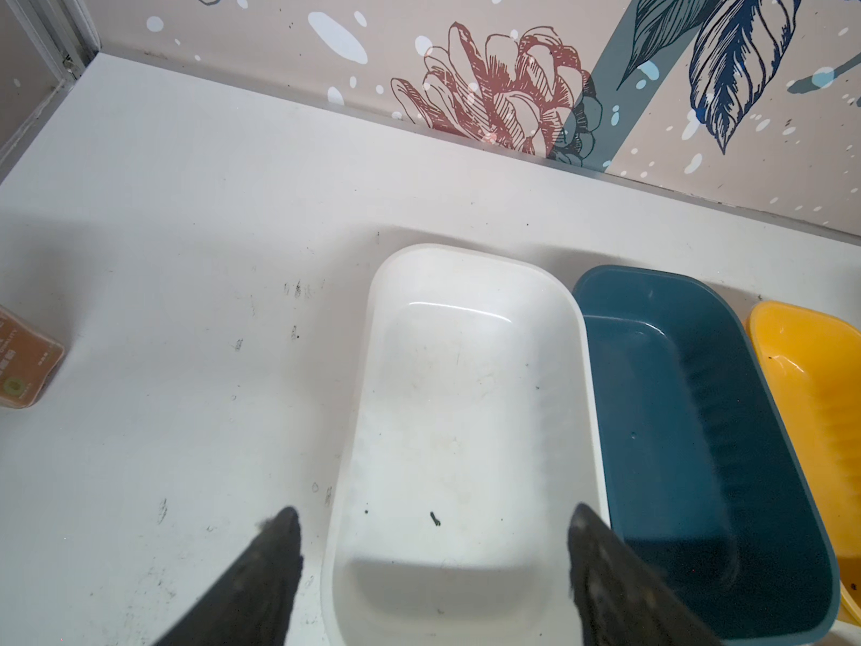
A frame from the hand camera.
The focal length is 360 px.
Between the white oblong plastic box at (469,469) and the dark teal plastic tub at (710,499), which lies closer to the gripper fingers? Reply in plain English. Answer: For the white oblong plastic box versus the dark teal plastic tub, the item nearer the tool tip is the white oblong plastic box.
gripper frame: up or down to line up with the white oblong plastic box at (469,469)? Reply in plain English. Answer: In the end effector's frame, the vertical direction toward the white oblong plastic box at (469,469) is down.
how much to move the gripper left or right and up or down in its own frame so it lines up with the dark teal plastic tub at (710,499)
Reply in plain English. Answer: The alignment correction needed for the dark teal plastic tub at (710,499) in the gripper's frame is 9.3 inches to the right and 7.1 inches down.
